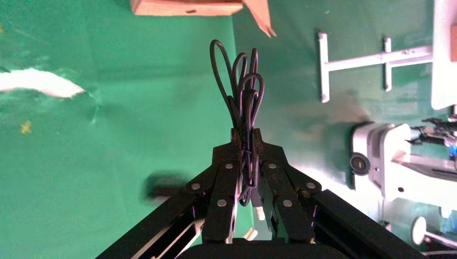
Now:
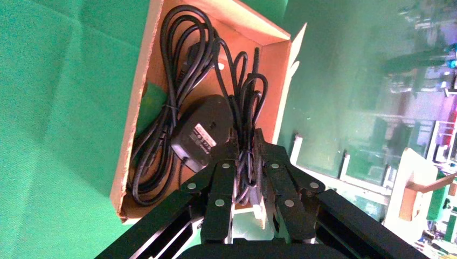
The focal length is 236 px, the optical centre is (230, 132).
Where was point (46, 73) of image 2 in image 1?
out of view
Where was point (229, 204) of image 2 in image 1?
on the gripper
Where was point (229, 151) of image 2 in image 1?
on the gripper
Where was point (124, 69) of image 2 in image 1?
out of view
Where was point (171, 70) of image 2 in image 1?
out of view
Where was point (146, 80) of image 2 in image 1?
out of view
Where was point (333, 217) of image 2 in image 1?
on the gripper
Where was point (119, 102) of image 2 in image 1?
out of view
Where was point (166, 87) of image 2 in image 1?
out of view
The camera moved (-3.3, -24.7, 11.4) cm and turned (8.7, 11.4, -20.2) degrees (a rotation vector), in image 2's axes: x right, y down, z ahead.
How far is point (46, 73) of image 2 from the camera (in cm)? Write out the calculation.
In image 1: out of view, so can't triangulate
Depth ≈ 19.8 cm
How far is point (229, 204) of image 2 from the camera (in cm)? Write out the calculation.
In image 1: it moves with the camera, so can't triangulate
Depth ≈ 8.9 cm
